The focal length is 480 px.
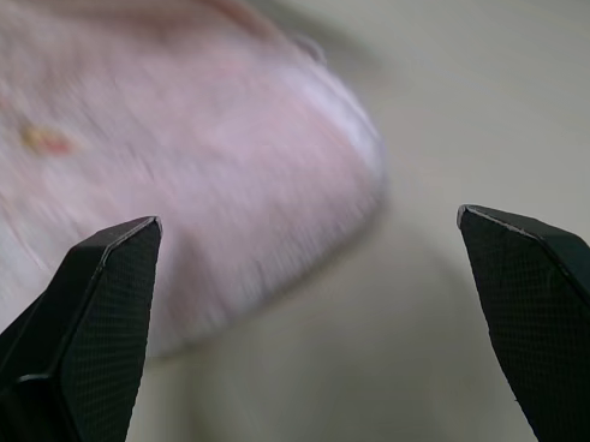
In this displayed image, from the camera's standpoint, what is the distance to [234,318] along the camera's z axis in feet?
0.423

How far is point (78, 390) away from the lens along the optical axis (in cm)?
6.0

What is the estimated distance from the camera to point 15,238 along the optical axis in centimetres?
12.3

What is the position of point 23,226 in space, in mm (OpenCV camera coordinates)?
(-75, 2, 125)

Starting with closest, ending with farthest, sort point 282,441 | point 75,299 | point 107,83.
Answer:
point 75,299 → point 282,441 → point 107,83

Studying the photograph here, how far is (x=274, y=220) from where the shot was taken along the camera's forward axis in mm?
145

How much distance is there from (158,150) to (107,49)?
0.179ft

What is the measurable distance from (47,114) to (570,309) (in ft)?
0.495

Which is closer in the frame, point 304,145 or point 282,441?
point 282,441

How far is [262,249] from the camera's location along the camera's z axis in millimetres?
139

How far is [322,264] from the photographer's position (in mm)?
142

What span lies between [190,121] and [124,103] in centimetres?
2.4

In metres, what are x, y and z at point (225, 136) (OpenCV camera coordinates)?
(-0.024, -0.029, 0.160)

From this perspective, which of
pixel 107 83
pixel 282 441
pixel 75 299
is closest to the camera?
pixel 75 299

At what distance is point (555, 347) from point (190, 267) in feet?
0.292

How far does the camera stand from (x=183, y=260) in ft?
0.430

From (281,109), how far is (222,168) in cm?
4.0

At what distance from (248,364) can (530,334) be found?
0.230ft

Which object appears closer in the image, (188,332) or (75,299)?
(75,299)

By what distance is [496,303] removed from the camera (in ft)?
0.298

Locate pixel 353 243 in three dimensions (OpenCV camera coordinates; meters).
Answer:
(0.018, 0.007, 0.148)

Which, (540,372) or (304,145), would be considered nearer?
(540,372)

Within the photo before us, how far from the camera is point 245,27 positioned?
203mm
